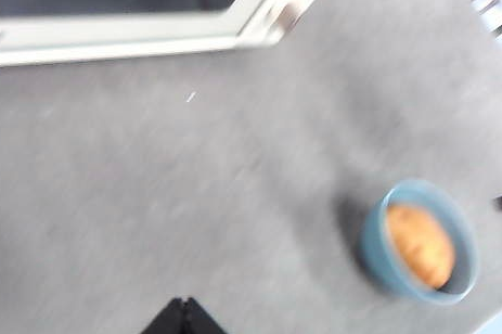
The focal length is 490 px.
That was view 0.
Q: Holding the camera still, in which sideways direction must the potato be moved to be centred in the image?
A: Left
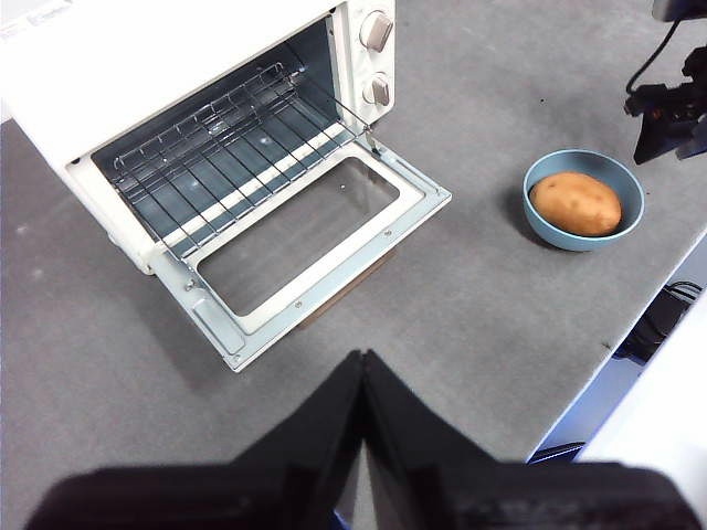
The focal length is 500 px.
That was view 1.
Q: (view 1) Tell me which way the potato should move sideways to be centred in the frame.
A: Left
